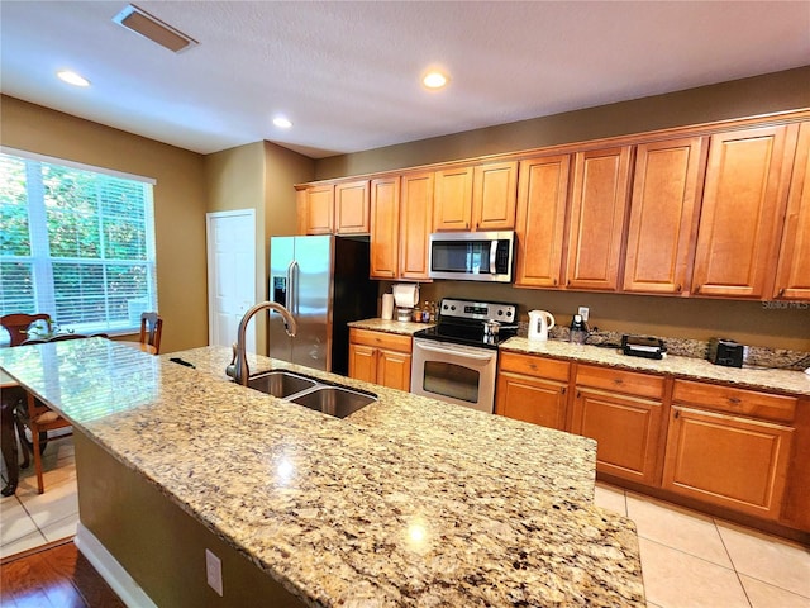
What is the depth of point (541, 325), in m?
2.859
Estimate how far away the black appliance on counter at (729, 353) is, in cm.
219.3
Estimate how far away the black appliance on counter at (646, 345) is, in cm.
241.2
